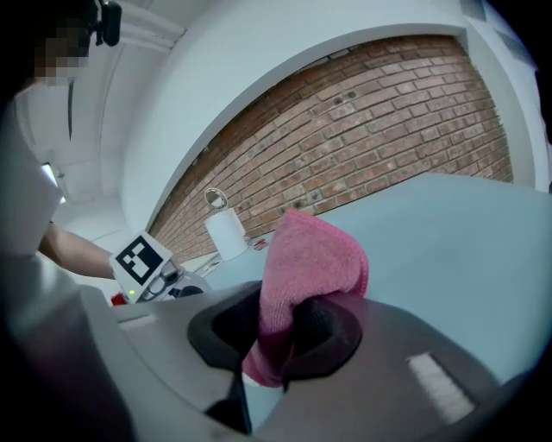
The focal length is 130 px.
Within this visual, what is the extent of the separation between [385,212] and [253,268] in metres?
0.411

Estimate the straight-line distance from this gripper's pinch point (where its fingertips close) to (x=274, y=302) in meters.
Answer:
0.034

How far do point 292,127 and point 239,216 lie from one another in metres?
0.573

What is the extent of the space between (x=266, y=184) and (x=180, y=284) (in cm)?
57.7

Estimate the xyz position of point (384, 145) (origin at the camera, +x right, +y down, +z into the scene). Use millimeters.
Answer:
(437, -300, 407)

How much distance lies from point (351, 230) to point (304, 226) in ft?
0.879

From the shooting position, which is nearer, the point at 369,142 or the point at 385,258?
the point at 385,258

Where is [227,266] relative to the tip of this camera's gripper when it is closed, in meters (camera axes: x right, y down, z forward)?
(-0.200, 0.143, 0.390)

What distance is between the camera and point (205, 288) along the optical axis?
0.645 feet

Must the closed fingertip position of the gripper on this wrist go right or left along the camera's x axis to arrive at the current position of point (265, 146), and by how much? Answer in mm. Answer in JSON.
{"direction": "left", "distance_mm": 57}

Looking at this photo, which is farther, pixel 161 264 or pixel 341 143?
pixel 341 143

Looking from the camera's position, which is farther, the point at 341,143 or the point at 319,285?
the point at 341,143

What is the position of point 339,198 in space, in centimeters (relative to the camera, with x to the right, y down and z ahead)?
(27.3, -9.0, 54.6)

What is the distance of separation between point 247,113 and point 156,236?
2124 millimetres

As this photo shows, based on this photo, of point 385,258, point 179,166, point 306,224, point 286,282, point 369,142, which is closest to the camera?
point 286,282

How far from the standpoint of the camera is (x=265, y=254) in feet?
1.458

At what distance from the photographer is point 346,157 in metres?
0.486

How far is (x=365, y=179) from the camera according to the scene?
480mm

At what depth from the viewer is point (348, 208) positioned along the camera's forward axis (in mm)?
482

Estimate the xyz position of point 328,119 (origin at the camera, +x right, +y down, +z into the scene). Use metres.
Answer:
(0.217, -0.426, 0.464)

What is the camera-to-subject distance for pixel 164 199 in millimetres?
1032

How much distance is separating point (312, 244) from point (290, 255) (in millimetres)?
18

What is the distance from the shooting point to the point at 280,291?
2.85 inches

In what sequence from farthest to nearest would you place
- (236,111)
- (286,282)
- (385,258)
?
(236,111)
(385,258)
(286,282)

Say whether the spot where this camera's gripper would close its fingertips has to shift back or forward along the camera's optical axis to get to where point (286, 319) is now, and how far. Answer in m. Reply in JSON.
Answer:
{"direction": "back", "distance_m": 0.031}

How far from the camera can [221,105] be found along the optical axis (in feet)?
1.579

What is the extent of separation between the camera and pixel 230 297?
6.6 centimetres
